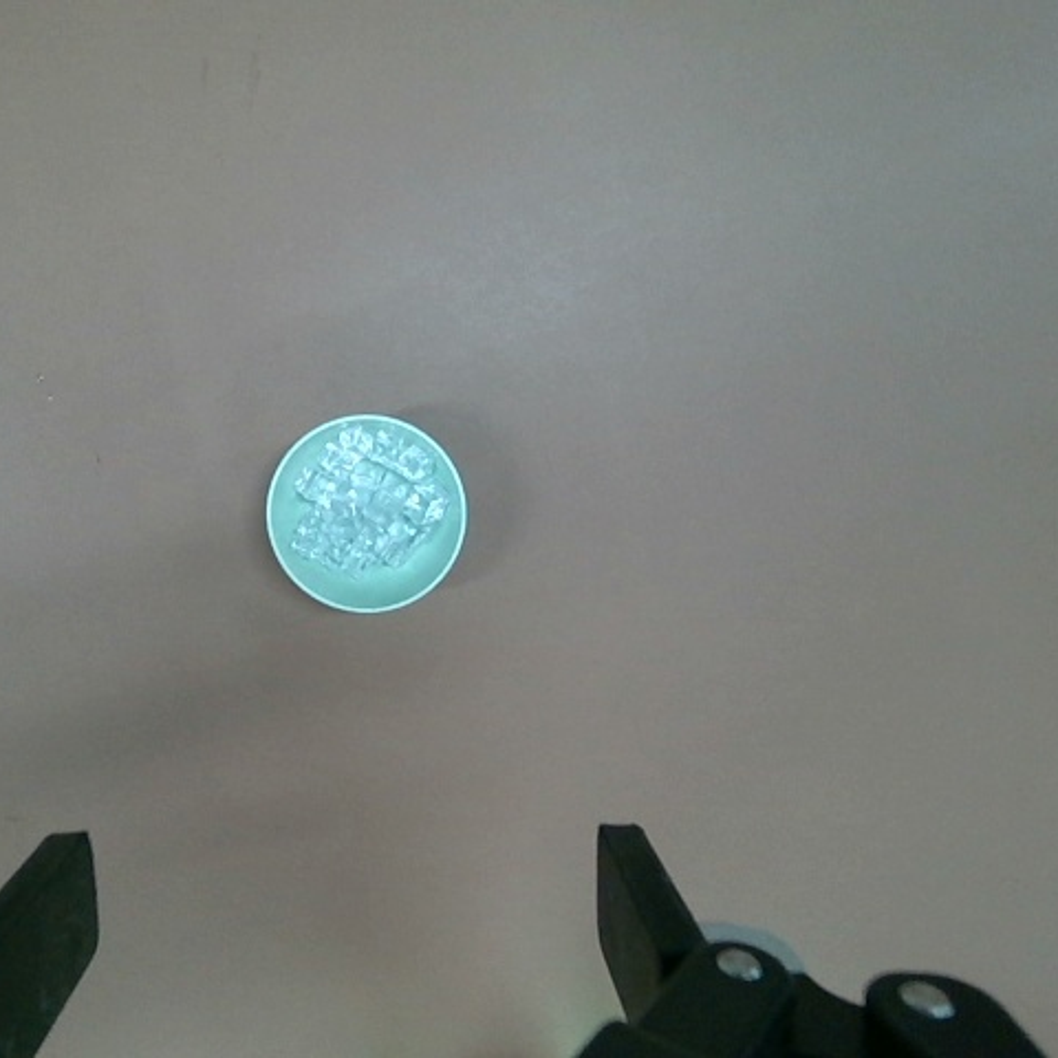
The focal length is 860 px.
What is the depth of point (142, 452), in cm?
62.0
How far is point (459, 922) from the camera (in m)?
0.683
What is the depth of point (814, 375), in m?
0.612
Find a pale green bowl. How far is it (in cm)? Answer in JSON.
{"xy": [382, 589], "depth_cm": 60.0}
